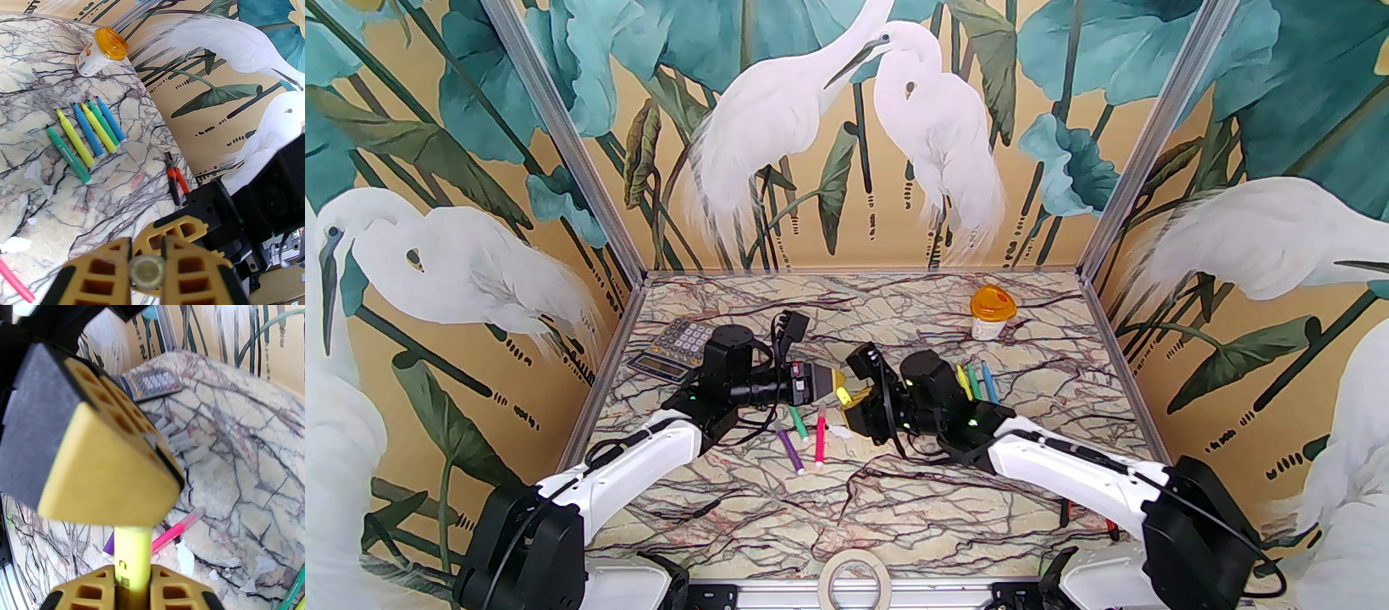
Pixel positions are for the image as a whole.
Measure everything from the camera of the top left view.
Q1. Between the spot at pixel (64, 258) and the spot at pixel (274, 120), how far is it in mm? Roughly is fine. Just the number.
A1. 729

Q2. i need the depth for the spot at pixel (134, 10)
I need it in mm. Roughly is fine. Just the number.
A2. 615

Q3. What is the Euclidean distance between the spot at pixel (209, 237) and the spot at pixel (28, 265) in mm? Roughly is fine. Just the number.
A3. 225

Q4. how far is it the spot at pixel (297, 179) to the spot at pixel (134, 10)
I need it in mm. Roughly is fine. Just the number.
A4. 790

Q5. Work out which of the spot at pixel (238, 78) and the spot at pixel (297, 179) is closer to the camera.
A5. spot at pixel (297, 179)

Q6. Is the camera more than 100 millimetres away from the spot at pixel (64, 258)?
A6. Yes.

Q7. Looking at this photo, what's the depth of the spot at pixel (28, 265) in mm? Roughly is fine. Just the number.
A7. 187

